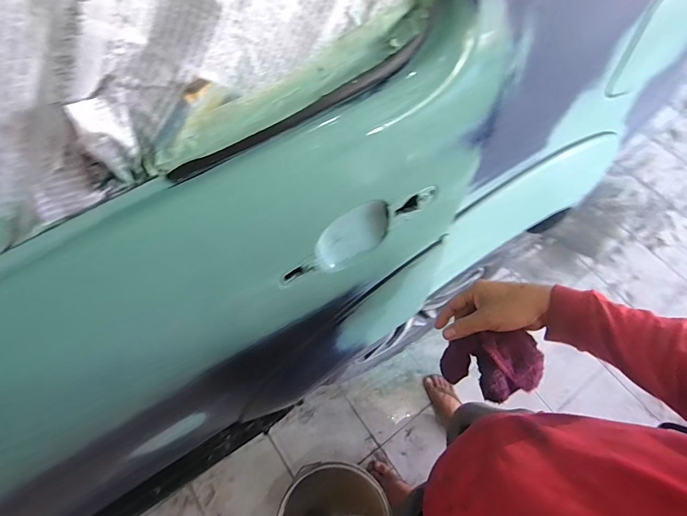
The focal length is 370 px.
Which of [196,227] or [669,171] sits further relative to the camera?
[669,171]

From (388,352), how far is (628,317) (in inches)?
38.52

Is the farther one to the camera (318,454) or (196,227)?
(318,454)

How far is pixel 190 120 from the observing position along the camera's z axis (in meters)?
0.269

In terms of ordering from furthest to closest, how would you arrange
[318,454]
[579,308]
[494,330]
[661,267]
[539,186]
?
[661,267] → [318,454] → [539,186] → [494,330] → [579,308]

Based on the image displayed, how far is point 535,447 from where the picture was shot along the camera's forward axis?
0.347m

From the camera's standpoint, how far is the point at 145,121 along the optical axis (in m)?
0.259

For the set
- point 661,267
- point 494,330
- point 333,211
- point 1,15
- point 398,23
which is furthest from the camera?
point 661,267

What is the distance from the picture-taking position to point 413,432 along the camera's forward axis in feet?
4.553

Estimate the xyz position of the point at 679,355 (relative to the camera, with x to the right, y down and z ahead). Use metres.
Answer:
(0.327, 0.095, 0.364)

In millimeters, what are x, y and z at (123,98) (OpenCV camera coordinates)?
(-142, -103, 242)

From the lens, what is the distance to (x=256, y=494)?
1277 mm

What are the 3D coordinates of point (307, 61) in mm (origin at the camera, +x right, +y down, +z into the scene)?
(-28, -156, 297)

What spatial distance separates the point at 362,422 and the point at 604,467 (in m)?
1.231

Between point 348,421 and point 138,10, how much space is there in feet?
4.614

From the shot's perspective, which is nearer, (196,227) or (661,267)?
(196,227)

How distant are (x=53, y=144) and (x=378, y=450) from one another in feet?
4.562

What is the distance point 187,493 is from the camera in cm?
127.1

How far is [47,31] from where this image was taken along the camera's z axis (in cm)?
20.9

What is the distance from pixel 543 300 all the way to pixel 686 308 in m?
1.871

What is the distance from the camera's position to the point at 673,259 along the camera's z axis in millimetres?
1807

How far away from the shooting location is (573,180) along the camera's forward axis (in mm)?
848

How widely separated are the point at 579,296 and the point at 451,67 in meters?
0.280
